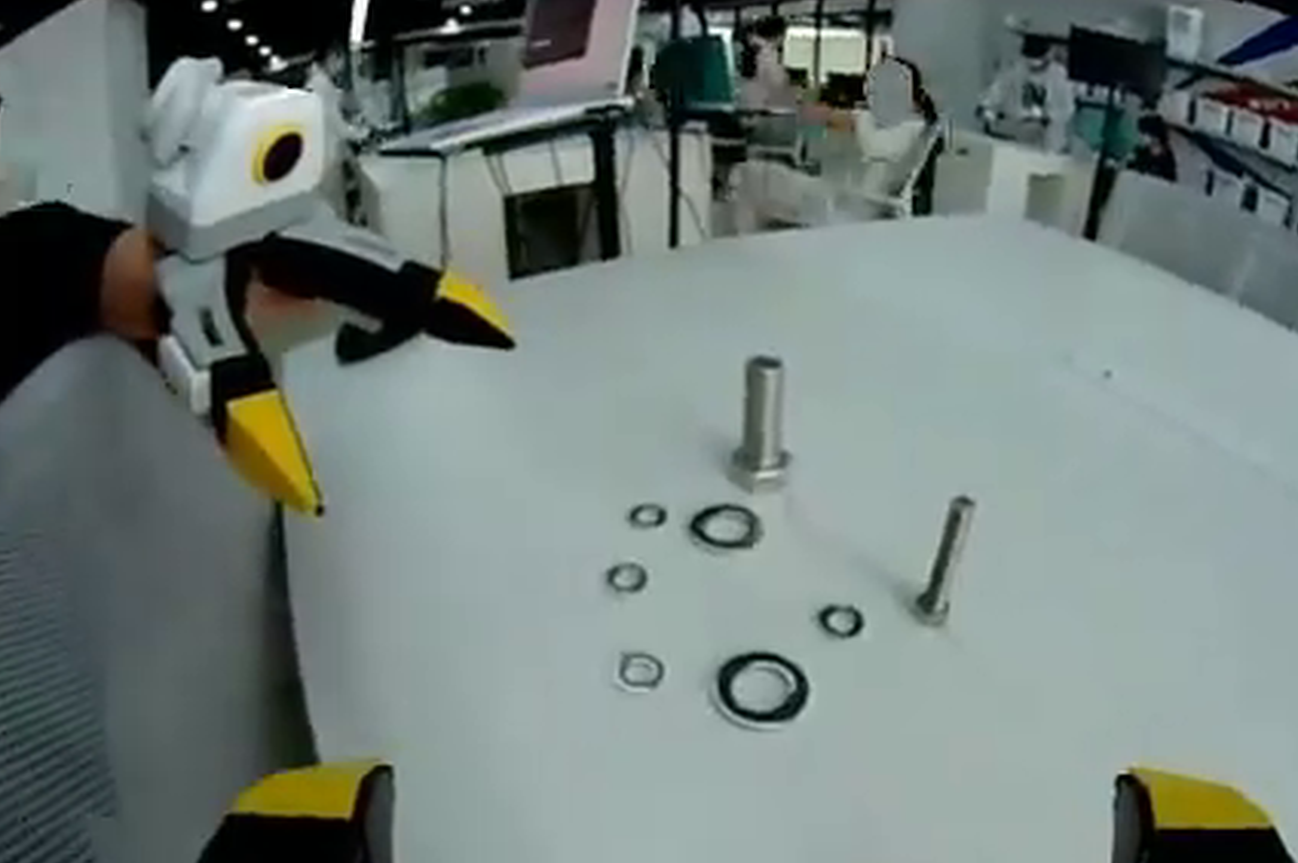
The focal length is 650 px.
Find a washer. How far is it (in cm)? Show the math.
Position in the image: (760, 690)
Edges: (714, 691), (809, 691)
Size in the image = 809 - 714 = 95 px
Physical size ≈ 3.5 cm
Distance from the camera = focal length * physical size / size in the image = 650 * 3.5 / 95 = 23.9 cm
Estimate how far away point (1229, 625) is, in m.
0.251
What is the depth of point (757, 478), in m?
0.331
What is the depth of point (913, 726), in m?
0.220
